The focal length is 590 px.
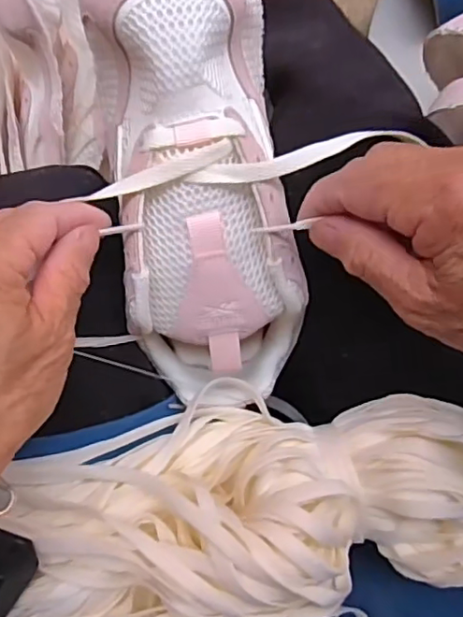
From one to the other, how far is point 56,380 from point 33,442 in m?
0.073

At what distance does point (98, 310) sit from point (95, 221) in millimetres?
54

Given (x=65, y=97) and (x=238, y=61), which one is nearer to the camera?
(x=238, y=61)

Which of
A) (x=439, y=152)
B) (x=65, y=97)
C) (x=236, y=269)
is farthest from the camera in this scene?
(x=65, y=97)

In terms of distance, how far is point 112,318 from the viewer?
11.87 inches

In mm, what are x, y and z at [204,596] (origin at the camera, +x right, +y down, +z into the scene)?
(-12, 129, 258)

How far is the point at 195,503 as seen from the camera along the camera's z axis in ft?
0.890

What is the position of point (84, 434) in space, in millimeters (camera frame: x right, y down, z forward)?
(-77, 66, 299)

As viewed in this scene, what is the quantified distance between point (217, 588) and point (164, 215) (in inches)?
6.68

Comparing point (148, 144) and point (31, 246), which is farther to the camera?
point (148, 144)

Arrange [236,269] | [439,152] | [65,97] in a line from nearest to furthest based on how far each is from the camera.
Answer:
[439,152], [236,269], [65,97]

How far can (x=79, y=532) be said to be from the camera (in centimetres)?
27.9

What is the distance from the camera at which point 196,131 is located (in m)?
0.261

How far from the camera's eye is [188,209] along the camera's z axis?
26.8 cm

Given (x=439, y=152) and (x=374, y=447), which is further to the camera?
(x=374, y=447)

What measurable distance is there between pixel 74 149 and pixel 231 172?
172 mm

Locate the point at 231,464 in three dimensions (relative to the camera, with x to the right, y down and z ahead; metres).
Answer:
(0.000, 0.081, 0.301)

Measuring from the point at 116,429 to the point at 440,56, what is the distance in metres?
0.386

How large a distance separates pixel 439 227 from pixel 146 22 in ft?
0.468

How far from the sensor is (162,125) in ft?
0.856

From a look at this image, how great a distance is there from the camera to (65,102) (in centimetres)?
37.9

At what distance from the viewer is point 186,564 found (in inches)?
10.24

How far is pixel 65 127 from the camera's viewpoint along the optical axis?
0.385 m
